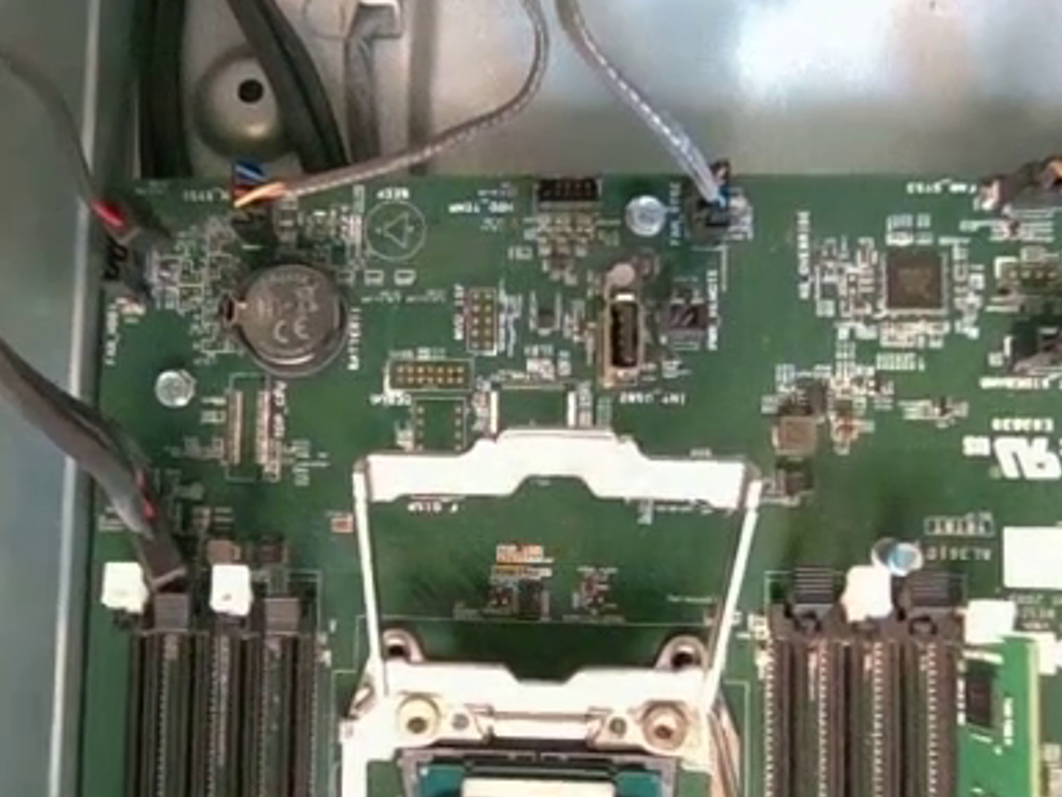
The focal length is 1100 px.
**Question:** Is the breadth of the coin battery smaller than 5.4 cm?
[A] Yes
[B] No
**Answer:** [A]

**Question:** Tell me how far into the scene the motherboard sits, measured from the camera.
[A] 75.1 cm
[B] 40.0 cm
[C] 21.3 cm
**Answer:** [C]

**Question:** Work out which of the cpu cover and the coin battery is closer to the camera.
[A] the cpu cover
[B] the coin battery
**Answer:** [A]

